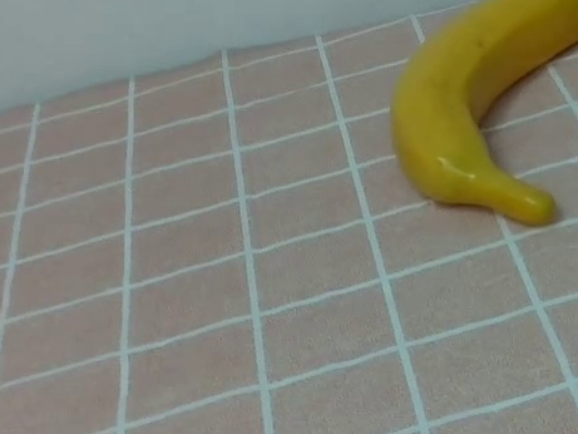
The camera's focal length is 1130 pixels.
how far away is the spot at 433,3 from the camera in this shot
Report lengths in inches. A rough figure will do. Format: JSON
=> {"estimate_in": 22}
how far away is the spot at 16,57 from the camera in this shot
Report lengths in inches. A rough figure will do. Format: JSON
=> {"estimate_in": 22}
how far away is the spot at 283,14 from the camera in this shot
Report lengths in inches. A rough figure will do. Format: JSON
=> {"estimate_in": 22}
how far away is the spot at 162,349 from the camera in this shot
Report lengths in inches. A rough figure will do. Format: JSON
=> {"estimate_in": 16}
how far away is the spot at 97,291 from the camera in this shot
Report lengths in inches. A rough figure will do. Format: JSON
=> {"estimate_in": 17}
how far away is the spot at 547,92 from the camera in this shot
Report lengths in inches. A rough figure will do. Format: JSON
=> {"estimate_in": 18}
